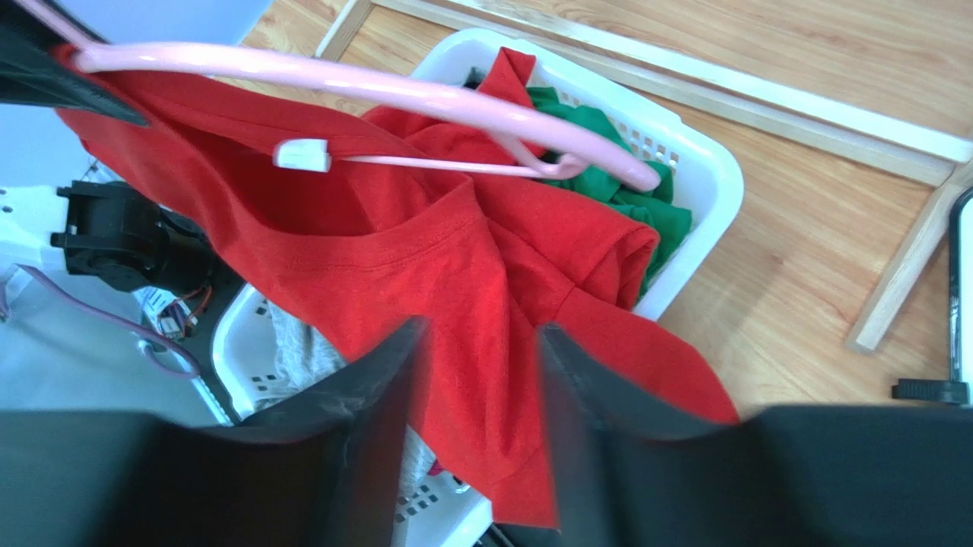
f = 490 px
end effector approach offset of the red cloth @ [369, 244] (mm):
103
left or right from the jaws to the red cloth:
left
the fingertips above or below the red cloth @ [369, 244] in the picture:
below
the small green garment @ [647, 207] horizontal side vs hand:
right
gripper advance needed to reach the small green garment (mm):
153
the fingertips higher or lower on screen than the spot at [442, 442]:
higher
